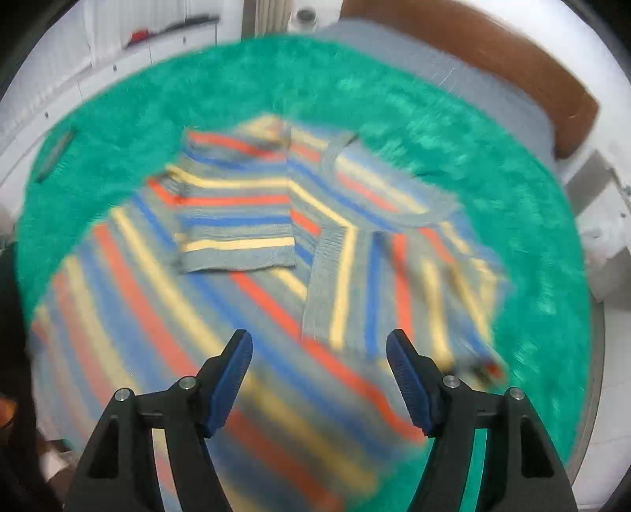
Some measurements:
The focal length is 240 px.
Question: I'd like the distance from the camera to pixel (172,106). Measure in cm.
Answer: 32.5 centimetres

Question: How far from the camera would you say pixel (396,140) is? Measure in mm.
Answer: 344 millimetres

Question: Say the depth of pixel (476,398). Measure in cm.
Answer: 6.3 centimetres

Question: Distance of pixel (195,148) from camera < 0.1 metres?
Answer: No

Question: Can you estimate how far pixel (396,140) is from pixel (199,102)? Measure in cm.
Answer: 36.6 centimetres

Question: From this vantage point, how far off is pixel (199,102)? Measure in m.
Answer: 0.336 metres

